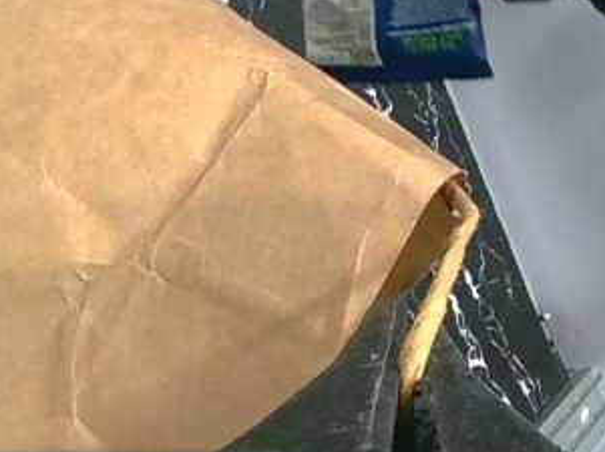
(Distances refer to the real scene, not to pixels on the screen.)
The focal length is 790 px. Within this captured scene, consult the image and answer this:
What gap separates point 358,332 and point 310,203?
5.3 cm

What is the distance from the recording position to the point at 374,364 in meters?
0.11

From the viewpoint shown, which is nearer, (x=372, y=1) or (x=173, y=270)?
(x=173, y=270)

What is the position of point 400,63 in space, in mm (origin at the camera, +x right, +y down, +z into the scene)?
(58, -96, 460)

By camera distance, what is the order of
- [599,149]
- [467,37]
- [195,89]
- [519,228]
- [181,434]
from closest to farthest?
[181,434] < [195,89] < [467,37] < [599,149] < [519,228]

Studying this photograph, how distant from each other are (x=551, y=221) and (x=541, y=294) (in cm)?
8.3

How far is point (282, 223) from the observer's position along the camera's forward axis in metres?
0.17

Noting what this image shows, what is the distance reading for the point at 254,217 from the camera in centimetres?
17.7

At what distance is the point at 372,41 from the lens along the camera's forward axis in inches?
18.06

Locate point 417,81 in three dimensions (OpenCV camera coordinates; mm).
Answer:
(69, -87, 470)

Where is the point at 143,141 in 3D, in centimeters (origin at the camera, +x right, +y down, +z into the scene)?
(-3.6, -2.0, 18.9)

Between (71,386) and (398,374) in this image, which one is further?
(71,386)

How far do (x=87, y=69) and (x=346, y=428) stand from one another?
0.453 feet

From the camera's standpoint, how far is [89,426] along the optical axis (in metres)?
0.17

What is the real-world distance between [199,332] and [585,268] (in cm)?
66.6

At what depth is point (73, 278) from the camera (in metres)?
0.18

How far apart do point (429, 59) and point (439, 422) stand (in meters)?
0.39

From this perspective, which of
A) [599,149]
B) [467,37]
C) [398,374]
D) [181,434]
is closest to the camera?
[398,374]

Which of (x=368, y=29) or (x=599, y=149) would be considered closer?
(x=368, y=29)

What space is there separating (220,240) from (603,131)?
606mm

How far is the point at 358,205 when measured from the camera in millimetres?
169

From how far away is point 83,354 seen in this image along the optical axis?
17.3 centimetres

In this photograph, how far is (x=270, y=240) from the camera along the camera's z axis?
0.17 metres
